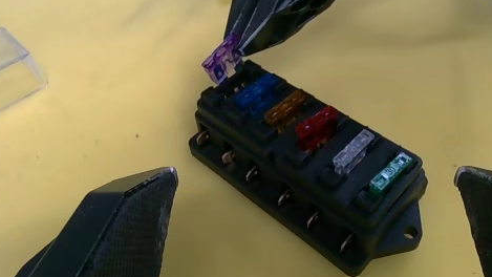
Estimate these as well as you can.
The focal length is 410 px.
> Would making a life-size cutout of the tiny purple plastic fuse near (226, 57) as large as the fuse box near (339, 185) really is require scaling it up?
Yes
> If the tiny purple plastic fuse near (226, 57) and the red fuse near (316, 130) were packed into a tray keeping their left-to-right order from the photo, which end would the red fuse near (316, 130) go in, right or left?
Right
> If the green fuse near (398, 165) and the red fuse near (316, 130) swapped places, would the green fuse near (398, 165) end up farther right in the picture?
No
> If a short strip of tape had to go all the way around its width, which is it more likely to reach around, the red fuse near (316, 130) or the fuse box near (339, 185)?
The red fuse
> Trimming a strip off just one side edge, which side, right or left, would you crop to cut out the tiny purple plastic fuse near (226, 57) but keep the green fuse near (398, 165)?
Left
